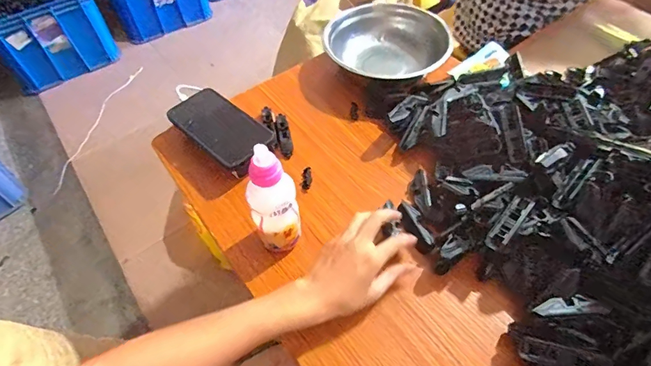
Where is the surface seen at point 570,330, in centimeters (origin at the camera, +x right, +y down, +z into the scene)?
(23.5, 14.2, 38.2)

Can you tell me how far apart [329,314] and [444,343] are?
0.421 feet

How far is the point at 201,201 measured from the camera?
21.14 inches

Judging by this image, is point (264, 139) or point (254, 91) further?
point (254, 91)

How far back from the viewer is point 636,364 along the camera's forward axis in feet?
1.147

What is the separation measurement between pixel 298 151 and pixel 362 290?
0.828ft

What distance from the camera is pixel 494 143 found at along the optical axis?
0.491 m

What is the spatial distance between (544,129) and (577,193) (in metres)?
0.106

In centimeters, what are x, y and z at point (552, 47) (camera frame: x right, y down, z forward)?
(41.4, -24.6, 72.4)

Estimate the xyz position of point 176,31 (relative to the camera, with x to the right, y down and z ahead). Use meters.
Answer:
(-0.723, -0.736, 1.935)

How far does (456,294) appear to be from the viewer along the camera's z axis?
17.50 inches

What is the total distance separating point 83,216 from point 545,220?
143.2cm

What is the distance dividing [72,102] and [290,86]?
1464mm

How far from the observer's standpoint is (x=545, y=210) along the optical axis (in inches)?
17.13

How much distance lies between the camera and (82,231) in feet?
4.400

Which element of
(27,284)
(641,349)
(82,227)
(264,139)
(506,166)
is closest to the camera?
(641,349)

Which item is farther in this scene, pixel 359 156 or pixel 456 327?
pixel 359 156

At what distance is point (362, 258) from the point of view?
15.99 inches

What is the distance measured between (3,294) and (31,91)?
3.397 feet

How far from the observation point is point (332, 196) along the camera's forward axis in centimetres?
54.2

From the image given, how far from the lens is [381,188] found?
54.9 cm

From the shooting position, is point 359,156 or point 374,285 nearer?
point 374,285

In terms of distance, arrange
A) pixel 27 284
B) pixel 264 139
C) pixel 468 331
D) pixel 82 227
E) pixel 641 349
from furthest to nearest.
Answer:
pixel 82 227
pixel 27 284
pixel 264 139
pixel 468 331
pixel 641 349
